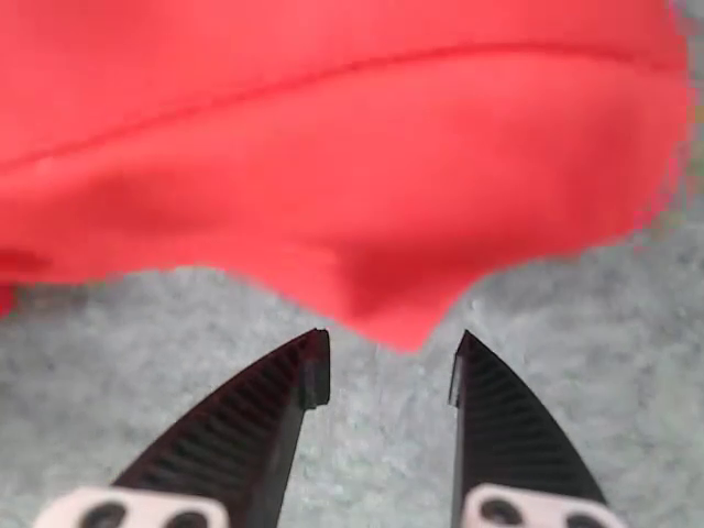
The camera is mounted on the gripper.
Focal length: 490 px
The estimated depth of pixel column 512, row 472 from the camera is 8.1 centimetres.
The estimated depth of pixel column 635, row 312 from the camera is 13.5 centimetres.
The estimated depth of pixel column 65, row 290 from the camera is 13.7 centimetres.
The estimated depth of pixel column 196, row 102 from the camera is 10.9 centimetres.
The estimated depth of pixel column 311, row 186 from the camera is 11.8 centimetres.
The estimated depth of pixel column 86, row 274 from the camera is 13.3 centimetres.
